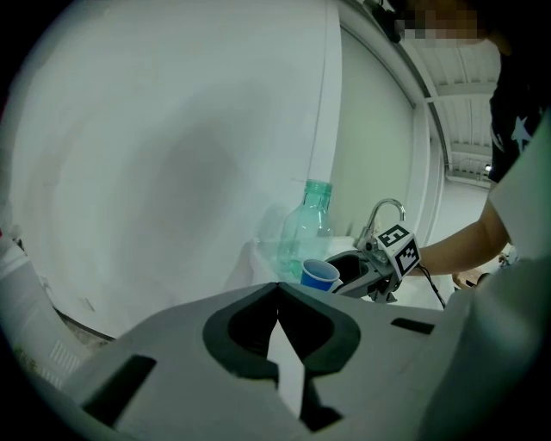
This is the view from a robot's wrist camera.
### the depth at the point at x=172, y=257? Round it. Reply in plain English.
The estimated depth of the point at x=172, y=257 from the camera is 32 centimetres.

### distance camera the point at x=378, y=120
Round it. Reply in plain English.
Looking through the camera, the point at x=378, y=120 is about 66 centimetres away.

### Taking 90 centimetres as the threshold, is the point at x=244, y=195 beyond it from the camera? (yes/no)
no

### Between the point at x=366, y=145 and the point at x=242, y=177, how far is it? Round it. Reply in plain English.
The actual distance between the point at x=242, y=177 and the point at x=366, y=145 is close to 83 centimetres.

